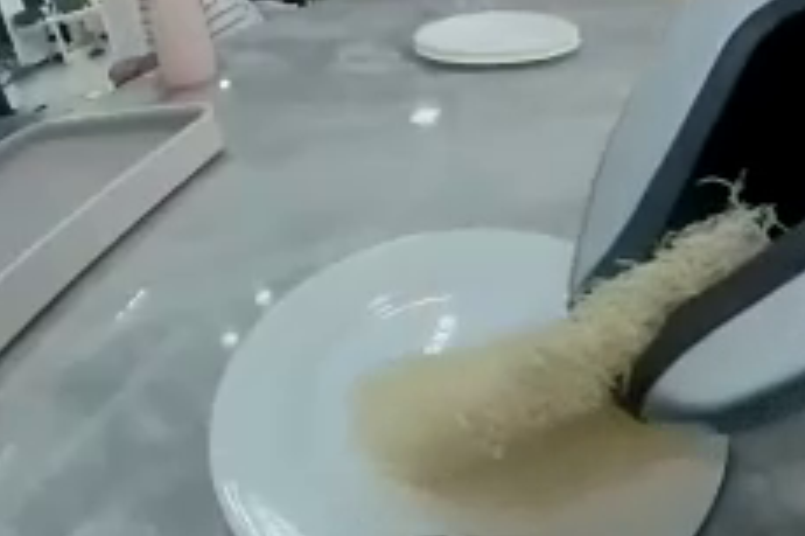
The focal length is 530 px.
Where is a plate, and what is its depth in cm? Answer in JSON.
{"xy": [488, 40], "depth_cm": 45.2}
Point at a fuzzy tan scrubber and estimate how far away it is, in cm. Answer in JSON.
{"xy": [432, 418], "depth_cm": 8.4}
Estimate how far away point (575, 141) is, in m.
0.30
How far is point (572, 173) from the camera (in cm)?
26.9
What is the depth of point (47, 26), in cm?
460.2
